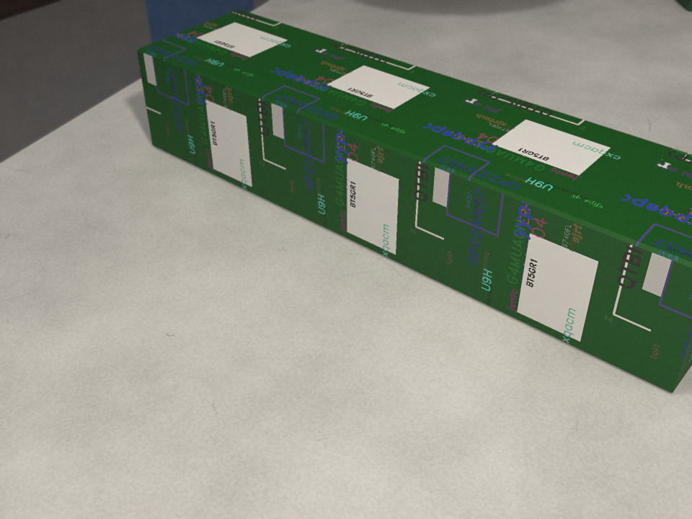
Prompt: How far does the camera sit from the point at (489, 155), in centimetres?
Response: About 20.8 cm.

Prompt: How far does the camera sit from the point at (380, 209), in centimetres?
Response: About 22.5 cm.

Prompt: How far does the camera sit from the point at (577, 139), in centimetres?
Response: About 21.4 cm.

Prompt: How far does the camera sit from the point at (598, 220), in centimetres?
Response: About 18.4 cm.

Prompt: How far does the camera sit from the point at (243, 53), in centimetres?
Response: About 25.9 cm.

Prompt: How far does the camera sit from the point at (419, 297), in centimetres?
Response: About 21.9 cm.

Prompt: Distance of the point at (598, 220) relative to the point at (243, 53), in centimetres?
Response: About 12.9 cm.

